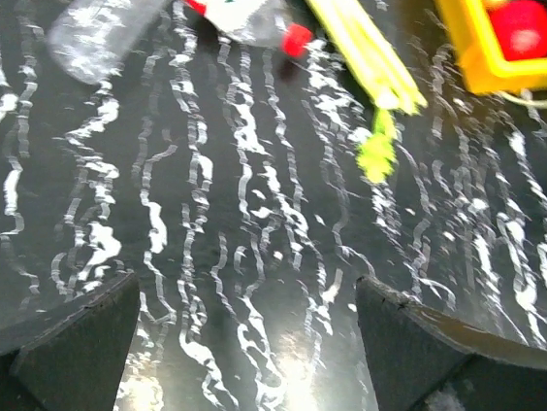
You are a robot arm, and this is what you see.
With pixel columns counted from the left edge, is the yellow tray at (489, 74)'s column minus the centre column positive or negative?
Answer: positive
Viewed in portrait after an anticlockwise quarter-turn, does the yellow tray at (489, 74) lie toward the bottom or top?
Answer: top
